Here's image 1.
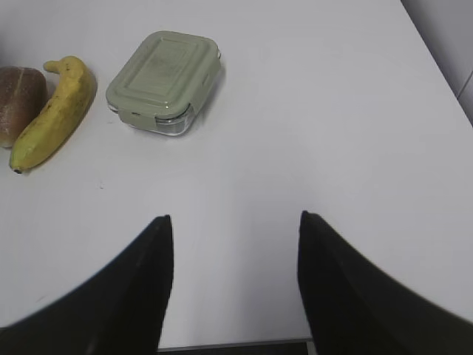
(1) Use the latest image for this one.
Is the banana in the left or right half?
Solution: left
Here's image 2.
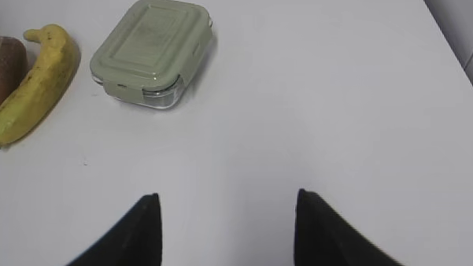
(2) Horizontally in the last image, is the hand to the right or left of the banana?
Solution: right
